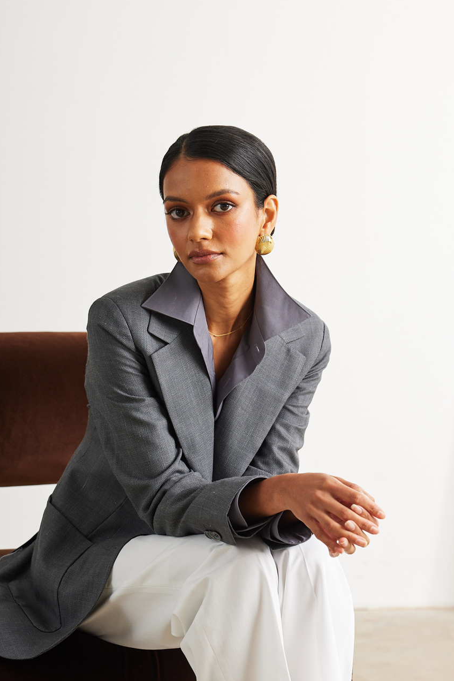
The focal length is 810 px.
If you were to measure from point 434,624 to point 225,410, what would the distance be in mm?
2014

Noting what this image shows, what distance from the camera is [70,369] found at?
2.08 metres

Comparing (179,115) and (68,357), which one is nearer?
(68,357)

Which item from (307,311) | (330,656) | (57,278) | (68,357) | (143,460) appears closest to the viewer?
(330,656)

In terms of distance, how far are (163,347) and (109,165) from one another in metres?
1.73

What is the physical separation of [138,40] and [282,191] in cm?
80

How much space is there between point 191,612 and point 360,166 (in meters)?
2.43

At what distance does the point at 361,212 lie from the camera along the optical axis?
3.31 metres

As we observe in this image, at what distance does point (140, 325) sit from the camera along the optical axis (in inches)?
60.6

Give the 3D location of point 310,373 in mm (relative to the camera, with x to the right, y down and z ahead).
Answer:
(180, 72, 1753)

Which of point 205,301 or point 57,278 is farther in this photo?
point 57,278

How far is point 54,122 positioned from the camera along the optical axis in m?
3.05

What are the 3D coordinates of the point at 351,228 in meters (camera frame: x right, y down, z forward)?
(0.50, -0.45, 3.30)

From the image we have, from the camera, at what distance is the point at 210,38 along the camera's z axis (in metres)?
3.20

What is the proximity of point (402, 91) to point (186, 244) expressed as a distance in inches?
83.8

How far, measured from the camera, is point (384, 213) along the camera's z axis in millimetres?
3325

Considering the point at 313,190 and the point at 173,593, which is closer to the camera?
the point at 173,593

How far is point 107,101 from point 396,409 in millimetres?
1682

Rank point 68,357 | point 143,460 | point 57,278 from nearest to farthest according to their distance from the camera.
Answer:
point 143,460 → point 68,357 → point 57,278

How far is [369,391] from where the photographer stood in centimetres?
332

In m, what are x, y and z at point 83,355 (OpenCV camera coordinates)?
(-0.37, 0.04, 2.11)

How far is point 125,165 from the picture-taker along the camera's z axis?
311 cm

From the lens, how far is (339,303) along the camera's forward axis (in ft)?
10.8
